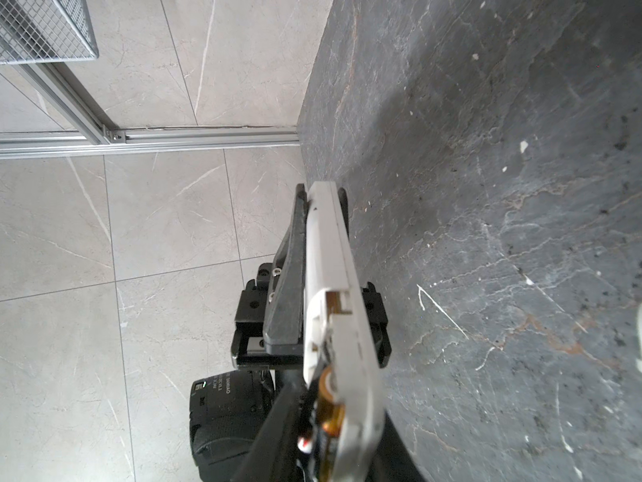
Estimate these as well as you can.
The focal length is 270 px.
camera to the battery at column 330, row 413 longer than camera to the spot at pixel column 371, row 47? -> nope
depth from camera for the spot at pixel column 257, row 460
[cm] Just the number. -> 6.2
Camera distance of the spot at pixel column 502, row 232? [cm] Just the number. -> 17.9
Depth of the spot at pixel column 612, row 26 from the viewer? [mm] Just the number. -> 115
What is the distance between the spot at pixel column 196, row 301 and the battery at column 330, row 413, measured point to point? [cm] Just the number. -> 62.5
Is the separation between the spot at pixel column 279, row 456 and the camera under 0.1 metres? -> yep
